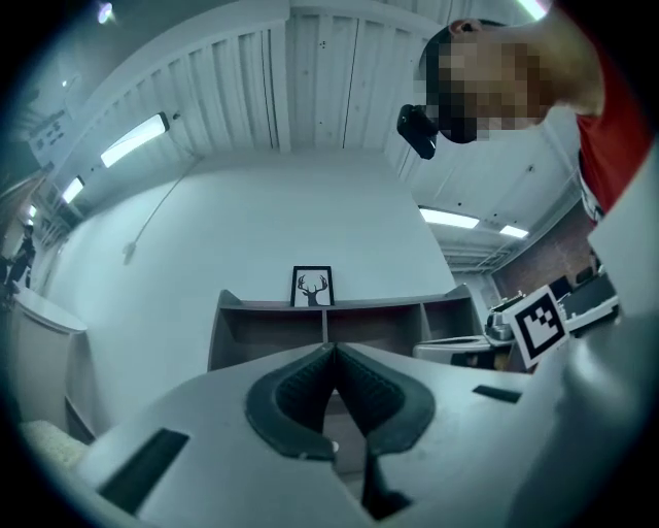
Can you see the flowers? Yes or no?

No.

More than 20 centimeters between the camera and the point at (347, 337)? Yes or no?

Yes.

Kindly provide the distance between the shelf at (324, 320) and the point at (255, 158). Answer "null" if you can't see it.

About 148.7 centimeters.

